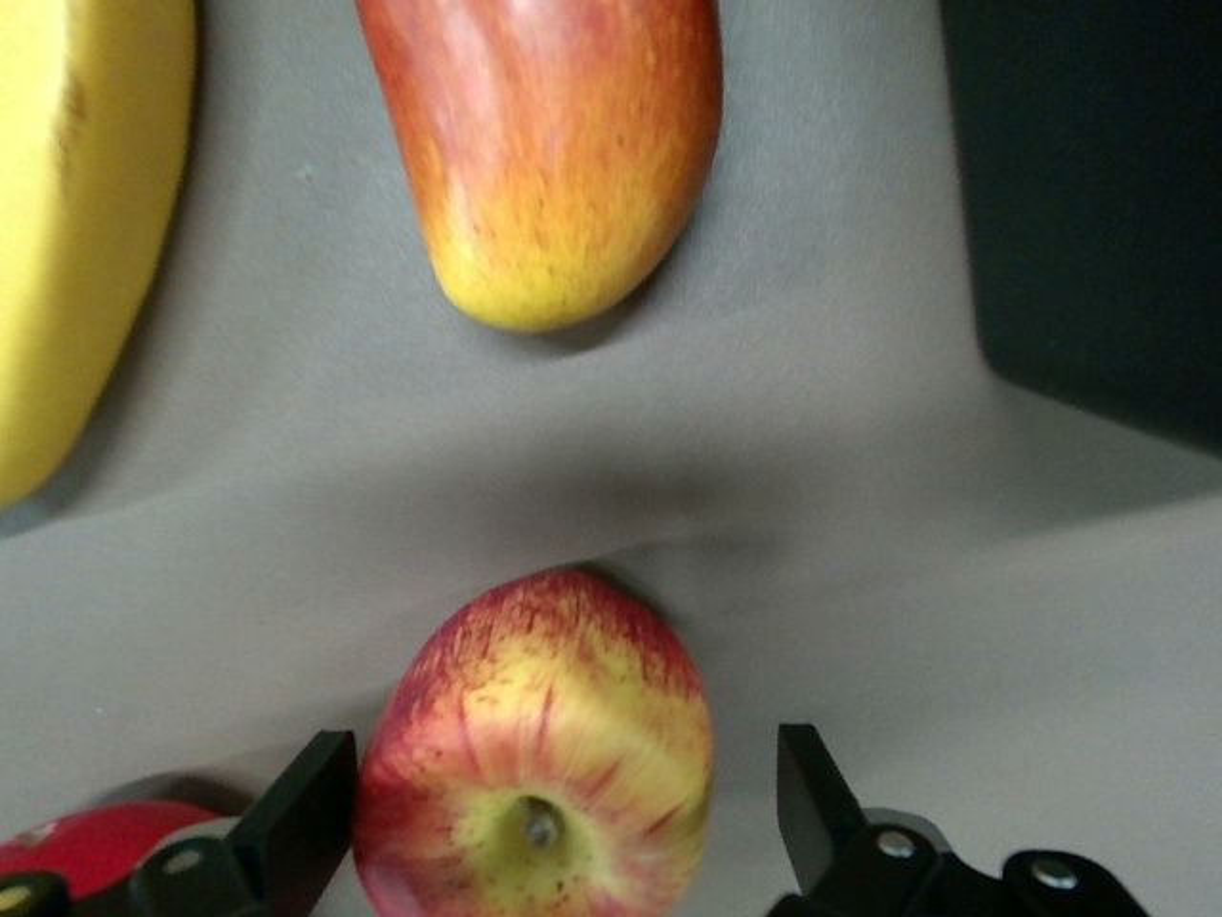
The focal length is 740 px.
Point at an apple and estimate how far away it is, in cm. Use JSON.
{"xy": [537, 782], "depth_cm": 12.9}
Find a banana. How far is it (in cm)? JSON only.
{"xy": [96, 71], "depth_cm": 13.1}
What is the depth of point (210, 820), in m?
0.175
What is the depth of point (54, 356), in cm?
14.6
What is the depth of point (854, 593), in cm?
17.9
